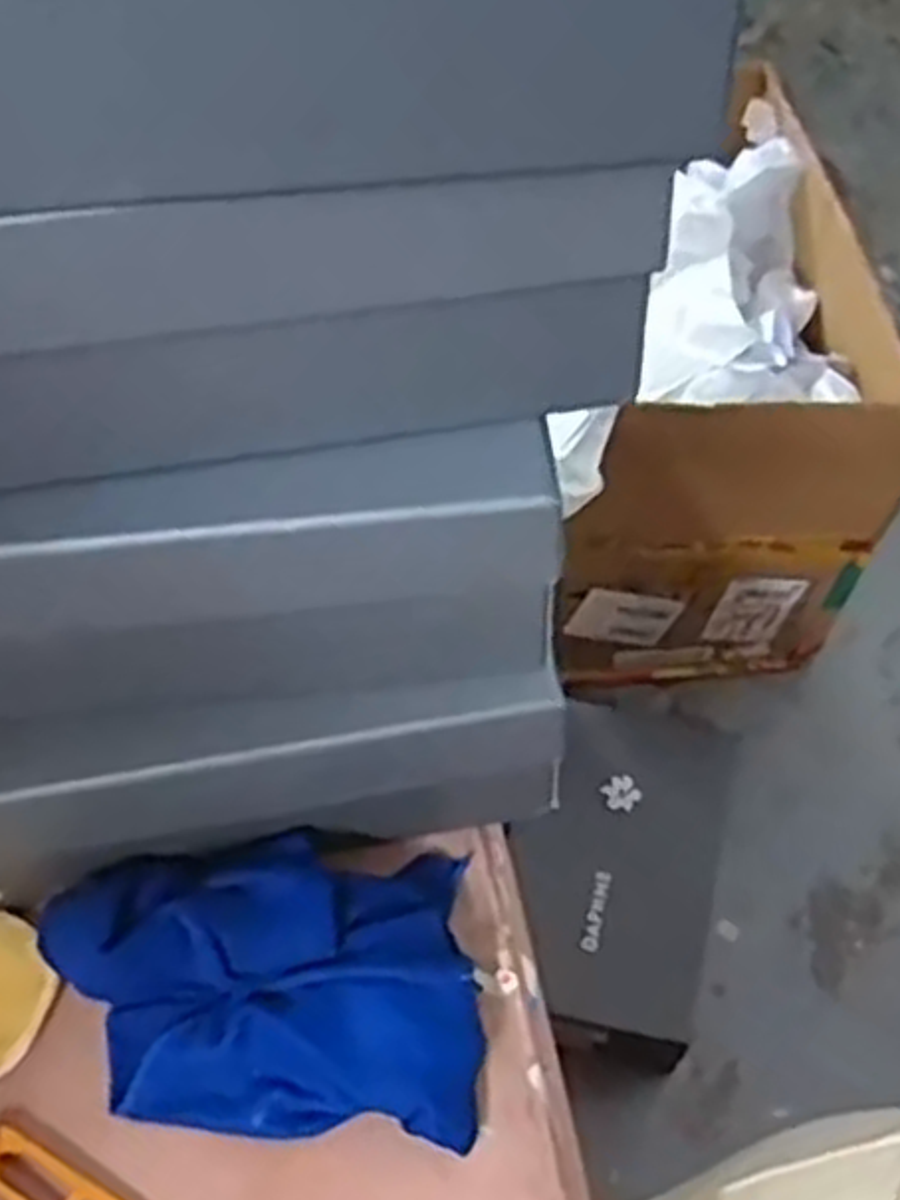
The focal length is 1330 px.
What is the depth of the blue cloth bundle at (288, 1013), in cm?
46.8
